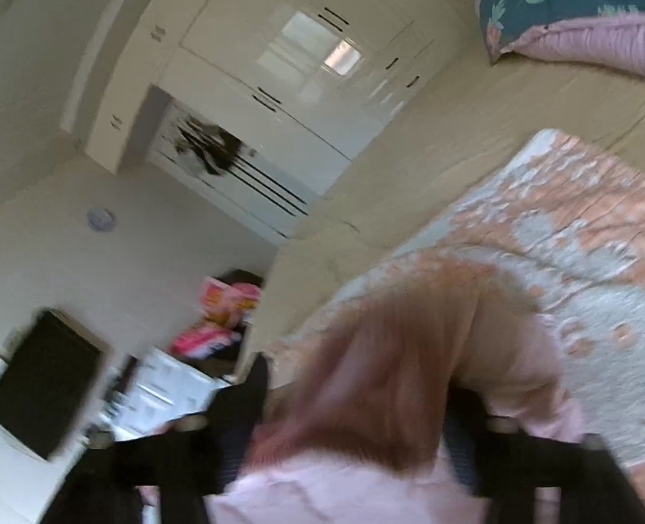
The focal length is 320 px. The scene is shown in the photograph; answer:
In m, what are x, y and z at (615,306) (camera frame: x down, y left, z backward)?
(0.037, -0.268, -0.202)

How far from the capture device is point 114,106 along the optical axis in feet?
7.313

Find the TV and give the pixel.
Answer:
(44, 387)

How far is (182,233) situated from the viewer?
2.807 meters

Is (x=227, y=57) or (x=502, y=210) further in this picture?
(x=227, y=57)

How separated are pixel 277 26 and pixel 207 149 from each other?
1457 millimetres

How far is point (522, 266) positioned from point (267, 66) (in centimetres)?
237.7

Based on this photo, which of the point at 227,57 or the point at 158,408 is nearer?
the point at 158,408

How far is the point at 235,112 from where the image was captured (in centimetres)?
230.6

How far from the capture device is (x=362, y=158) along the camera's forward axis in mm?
1408

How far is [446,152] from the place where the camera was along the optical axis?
72.3cm

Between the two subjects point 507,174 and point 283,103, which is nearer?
point 507,174

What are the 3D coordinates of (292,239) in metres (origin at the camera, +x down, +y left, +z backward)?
(-0.114, 0.154, -1.639)

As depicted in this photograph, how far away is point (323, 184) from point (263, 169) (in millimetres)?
817

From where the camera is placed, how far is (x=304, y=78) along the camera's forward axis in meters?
2.125

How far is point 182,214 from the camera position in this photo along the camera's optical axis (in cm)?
296.1

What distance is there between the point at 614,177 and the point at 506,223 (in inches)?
6.91

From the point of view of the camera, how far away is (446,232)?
0.516 metres
